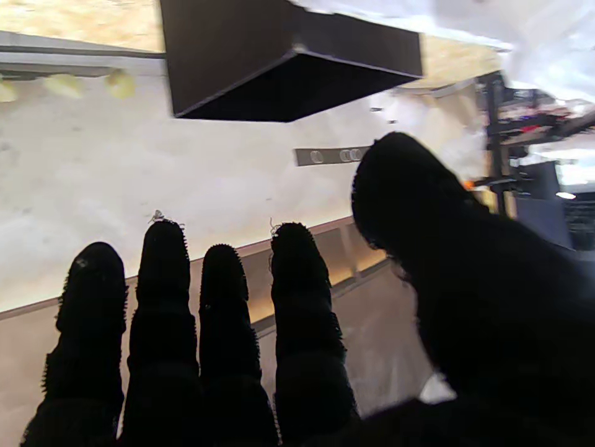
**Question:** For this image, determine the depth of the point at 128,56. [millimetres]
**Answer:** about 466mm

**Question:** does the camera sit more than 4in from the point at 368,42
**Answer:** yes

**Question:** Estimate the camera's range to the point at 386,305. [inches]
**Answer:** about 33.0in

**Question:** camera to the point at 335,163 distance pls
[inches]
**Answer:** about 31.2in

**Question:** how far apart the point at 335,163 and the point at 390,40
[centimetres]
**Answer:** about 55.1cm

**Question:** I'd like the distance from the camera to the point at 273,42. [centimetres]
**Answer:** about 18.6cm

